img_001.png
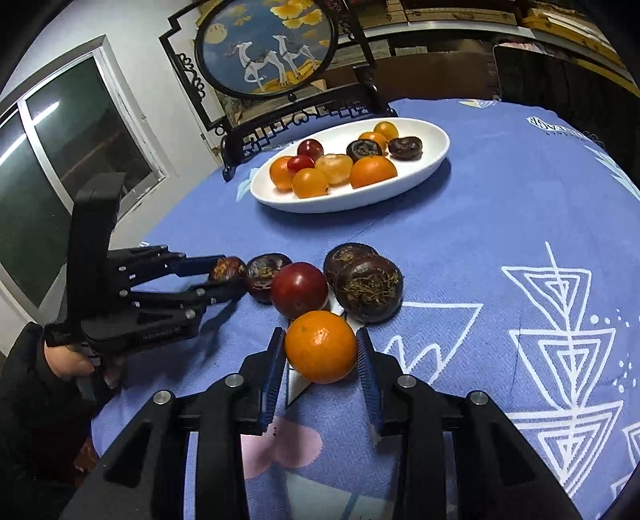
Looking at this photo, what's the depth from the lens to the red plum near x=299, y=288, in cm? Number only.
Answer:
15.1
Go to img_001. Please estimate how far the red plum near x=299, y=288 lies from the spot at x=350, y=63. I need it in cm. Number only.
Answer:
131.6
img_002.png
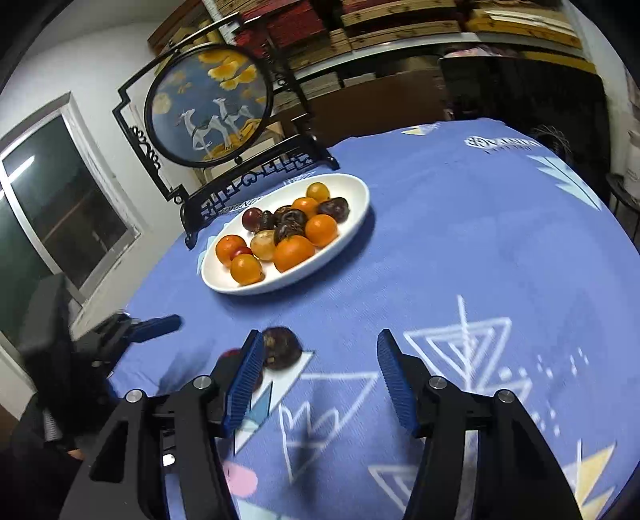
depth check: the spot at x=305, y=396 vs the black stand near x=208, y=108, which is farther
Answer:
black stand near x=208, y=108
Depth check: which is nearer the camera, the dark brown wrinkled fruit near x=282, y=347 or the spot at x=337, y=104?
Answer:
dark brown wrinkled fruit near x=282, y=347
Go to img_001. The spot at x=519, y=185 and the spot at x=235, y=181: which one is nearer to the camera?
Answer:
spot at x=519, y=185
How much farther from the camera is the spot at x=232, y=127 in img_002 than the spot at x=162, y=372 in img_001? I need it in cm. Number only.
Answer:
28.4
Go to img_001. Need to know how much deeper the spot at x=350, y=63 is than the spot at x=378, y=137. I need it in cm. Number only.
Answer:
63.0
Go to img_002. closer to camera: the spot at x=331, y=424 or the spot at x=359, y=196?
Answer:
spot at x=331, y=424
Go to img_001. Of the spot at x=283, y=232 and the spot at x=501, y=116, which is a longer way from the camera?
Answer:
spot at x=501, y=116
